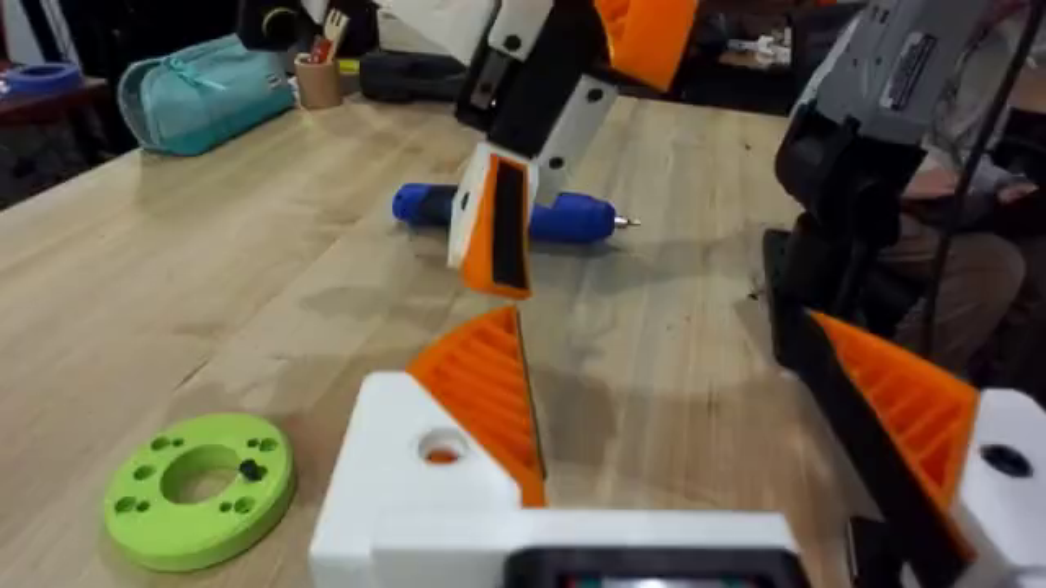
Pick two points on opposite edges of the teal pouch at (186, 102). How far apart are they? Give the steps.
True size ≈ 20.7 cm
Opposite edges: (125, 121), (285, 72)
Size in pixels = √((285 - 125)² + (121 - 72)²) = 167 px
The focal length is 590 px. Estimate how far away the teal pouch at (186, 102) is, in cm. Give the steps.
Depth = focal length × true size / size in pixels = 590 × 20.7 / 167 = 73.1 cm
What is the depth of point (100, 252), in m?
0.508
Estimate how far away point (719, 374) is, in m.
0.420
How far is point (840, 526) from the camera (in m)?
0.324
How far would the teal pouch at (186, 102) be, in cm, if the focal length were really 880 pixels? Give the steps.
Depth = focal length × true size / size in pixels = 880 × 20.7 / 167 = 109.1 cm
